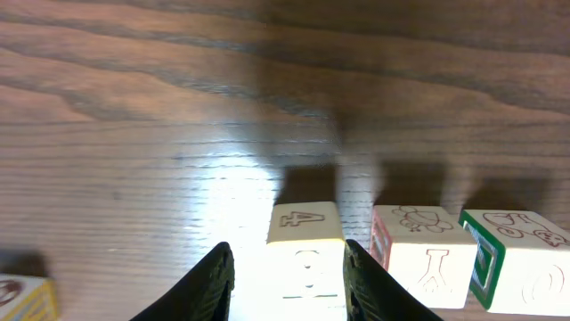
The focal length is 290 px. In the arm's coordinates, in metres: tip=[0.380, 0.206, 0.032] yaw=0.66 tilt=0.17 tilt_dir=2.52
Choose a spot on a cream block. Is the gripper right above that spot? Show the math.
Cream block: at (305, 226)
Going straight down, the gripper lands at: (283, 246)
Offset right in the image ≈ 0.008 m
Offset up in the image ≈ 0.002 m
Image right, in the arm's axes = (cos(yaw), sin(yaw)) = (cos(0.66), sin(0.66)) = (0.790, 0.613)
Image up, in the arm's axes = (-sin(yaw), cos(yaw)) = (-0.613, 0.790)
Move = offset right * image right + offset up * image up = 0.008 * (0.790, 0.613) + 0.002 * (-0.613, 0.790) = (0.005, 0.006) m
New position = tip + move = (0.380, 0.206) + (0.005, 0.006) = (0.385, 0.212) m
Length of the move = sqrt(0.005^2 + 0.006^2) = 0.008 m
Lined up (within 0.02 m)? 0.008 < 0.02, so yes
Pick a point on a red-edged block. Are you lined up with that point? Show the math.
Red-edged block: at (423, 245)
Going straight down, the gripper lands at: (283, 246)
Offset right in the image ≈ 0.050 m
Offset up in the image ≈ 0.002 m
Image right, in the arm's axes = (cos(yaw), sin(yaw)) = (cos(0.66), sin(0.66)) = (0.790, 0.613)
Image up, in the arm's axes = (-sin(yaw), cos(yaw)) = (-0.613, 0.790)
Move = offset right * image right + offset up * image up = 0.050 * (0.790, 0.613) + 0.002 * (-0.613, 0.790) = (0.038, 0.032) m
New position = tip + move = (0.380, 0.206) + (0.038, 0.032) = (0.418, 0.238) m
Length of the move = sqrt(0.038^2 + 0.032^2) = 0.050 m
Lined up (within 0.02 m)? 0.050 >= 0.02, so no
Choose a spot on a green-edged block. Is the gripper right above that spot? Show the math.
Green-edged block: at (516, 254)
Going straight down, the gripper lands at: (283, 246)
Offset right in the image ≈ 0.082 m
Offset up in the image ≈ 0.000 m
Image right, in the arm's axes = (cos(yaw), sin(yaw)) = (cos(0.66), sin(0.66)) = (0.790, 0.613)
Image up, in the arm's axes = (-sin(yaw), cos(yaw)) = (-0.613, 0.790)
Move = offset right * image right + offset up * image up = 0.082 * (0.790, 0.613) + 0.000 * (-0.613, 0.790) = (0.065, 0.050) m
New position = tip + move = (0.380, 0.206) + (0.065, 0.050) = (0.445, 0.256) m
Length of the move = sqrt(0.065^2 + 0.050^2) = 0.082 m
Lined up (within 0.02 m)? 0.082 >= 0.02, so no
